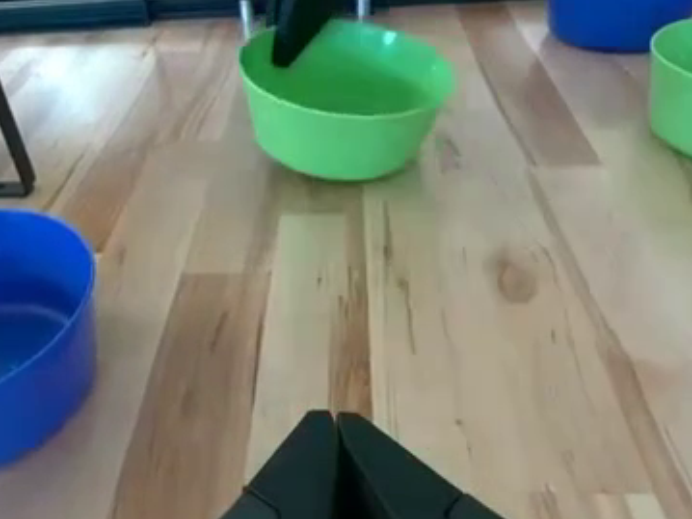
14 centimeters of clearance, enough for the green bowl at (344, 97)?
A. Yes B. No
A. Yes

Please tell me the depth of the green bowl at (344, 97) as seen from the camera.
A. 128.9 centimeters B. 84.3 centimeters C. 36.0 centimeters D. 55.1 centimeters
C. 36.0 centimeters

